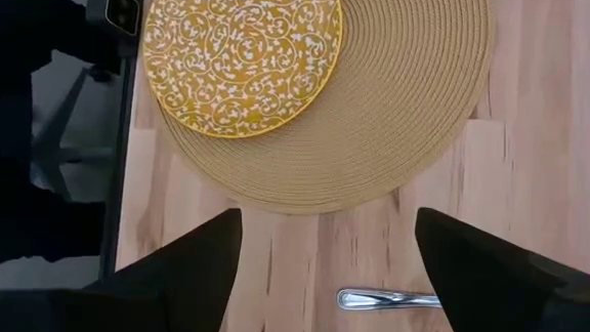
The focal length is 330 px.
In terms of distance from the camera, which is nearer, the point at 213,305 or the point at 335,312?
the point at 213,305

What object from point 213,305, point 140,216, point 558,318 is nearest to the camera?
point 558,318

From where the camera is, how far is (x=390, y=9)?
33.3cm

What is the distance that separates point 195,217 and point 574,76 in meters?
0.394

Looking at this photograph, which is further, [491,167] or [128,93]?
[128,93]

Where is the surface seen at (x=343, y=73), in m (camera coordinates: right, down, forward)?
(0.050, -0.095, 0.338)

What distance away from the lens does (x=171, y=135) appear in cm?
37.2

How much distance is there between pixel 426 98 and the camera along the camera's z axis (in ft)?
1.052

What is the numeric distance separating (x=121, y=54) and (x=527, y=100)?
435 mm

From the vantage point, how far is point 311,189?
0.337 metres

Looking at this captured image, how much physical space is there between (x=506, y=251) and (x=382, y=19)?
0.313 meters

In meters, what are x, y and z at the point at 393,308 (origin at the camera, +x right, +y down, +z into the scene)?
(0.094, 0.136, 0.315)

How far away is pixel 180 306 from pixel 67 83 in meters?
0.438

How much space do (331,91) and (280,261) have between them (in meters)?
0.182

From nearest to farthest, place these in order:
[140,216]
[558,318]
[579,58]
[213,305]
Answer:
[558,318], [213,305], [579,58], [140,216]

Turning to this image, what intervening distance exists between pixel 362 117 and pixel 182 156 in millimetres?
198

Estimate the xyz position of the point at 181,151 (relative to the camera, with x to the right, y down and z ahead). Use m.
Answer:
(-0.126, -0.016, 0.368)

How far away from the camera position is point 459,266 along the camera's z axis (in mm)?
82

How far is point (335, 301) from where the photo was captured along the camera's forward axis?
32.6 centimetres

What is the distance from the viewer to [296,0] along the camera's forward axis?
345 millimetres

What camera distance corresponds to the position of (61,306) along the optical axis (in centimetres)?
3.5

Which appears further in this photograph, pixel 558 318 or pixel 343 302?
pixel 343 302

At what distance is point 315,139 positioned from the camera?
339 millimetres
